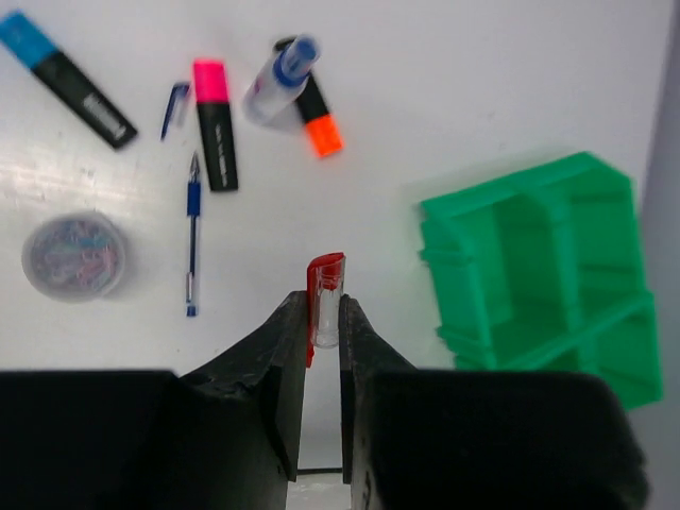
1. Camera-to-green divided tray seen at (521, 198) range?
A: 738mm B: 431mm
B
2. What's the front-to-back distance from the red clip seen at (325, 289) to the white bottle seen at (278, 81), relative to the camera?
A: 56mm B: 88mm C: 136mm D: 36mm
C
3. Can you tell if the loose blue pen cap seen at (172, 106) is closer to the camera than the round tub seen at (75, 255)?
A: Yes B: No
B
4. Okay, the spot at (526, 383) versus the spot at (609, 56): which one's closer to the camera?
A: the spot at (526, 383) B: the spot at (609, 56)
A
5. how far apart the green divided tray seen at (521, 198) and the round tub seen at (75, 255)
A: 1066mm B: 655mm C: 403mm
C
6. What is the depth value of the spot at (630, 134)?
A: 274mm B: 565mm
B
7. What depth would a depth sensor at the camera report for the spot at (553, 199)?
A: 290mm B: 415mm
B
